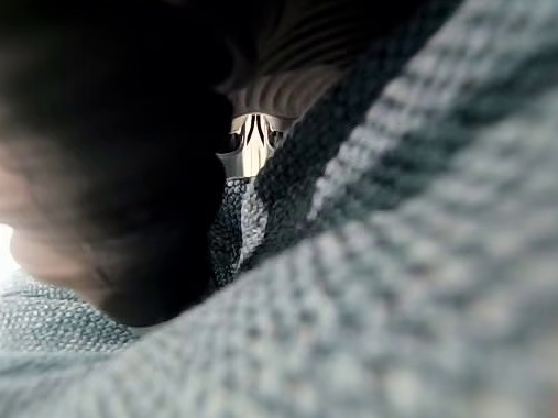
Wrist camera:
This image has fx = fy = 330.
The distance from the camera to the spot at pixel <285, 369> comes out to 25 millimetres.
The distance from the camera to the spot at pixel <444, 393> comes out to 18 millimetres.
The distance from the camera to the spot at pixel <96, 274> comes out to 52 millimetres.
